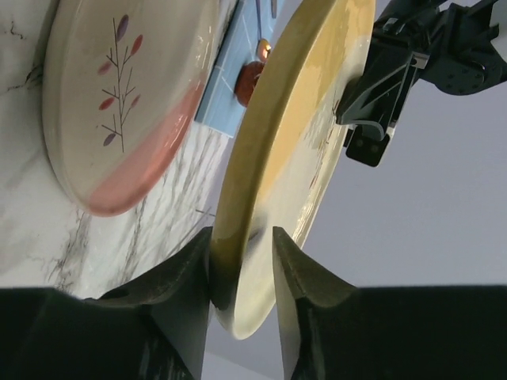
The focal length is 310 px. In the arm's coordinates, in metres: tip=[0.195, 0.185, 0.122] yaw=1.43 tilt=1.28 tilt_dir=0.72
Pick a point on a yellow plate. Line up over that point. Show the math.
Yellow plate: pixel (289, 142)
Going straight down, the gripper lands at: (31, 150)
Gap right in the picture ≈ 0.051 m
Gap up in the picture ≈ -0.012 m (measured in the arm's xy plane; from this camera angle, the point appears above the landing spot)
Picture right, in the arm's axes = (cos(yaw), sin(yaw)) = (cos(1.43), sin(1.43)) = (0.140, 0.990)
Picture up, in the arm's axes = (-sin(yaw), cos(yaw)) = (-0.990, 0.140)
Move = gap right · picture right + gap up · picture up = 0.051 · (0.140, 0.990) + (-0.012) · (-0.990, 0.140) = (0.019, 0.049) m
Goal = tip + move = (0.195, 0.185) + (0.019, 0.049) = (0.214, 0.234) m
Distance to move = √(0.019² + 0.049²) = 0.053 m
Lined up before moving (within 0.02 m)? 0.053 ≥ 0.02, so no
